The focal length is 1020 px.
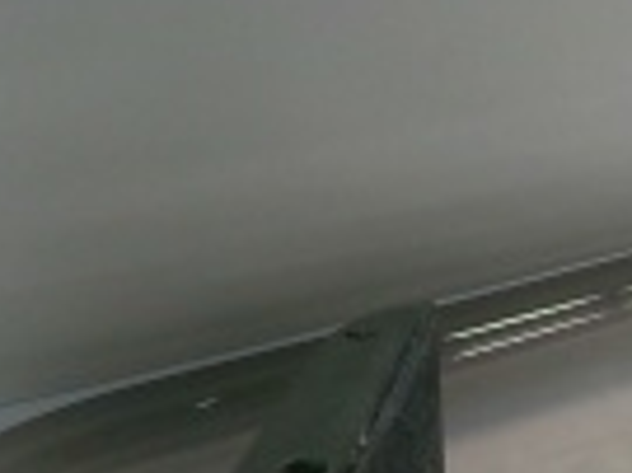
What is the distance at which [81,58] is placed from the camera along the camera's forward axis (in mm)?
109

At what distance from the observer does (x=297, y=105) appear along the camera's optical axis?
0.121 m

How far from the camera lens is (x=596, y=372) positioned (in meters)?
0.154

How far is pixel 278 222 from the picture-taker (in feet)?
0.442

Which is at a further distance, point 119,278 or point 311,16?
point 119,278

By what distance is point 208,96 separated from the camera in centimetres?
11.6

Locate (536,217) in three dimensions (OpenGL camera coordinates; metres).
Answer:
(0.033, 0.003, -0.150)

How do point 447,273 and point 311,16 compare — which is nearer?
point 311,16

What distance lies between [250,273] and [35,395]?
3.4cm

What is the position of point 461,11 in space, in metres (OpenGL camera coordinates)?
(0.016, 0.025, -0.116)

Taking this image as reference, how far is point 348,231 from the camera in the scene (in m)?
0.140

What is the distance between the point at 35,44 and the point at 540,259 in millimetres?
83

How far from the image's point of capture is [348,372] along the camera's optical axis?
0.087 metres

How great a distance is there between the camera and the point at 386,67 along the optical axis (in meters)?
0.120

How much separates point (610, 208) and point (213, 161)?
6.4cm
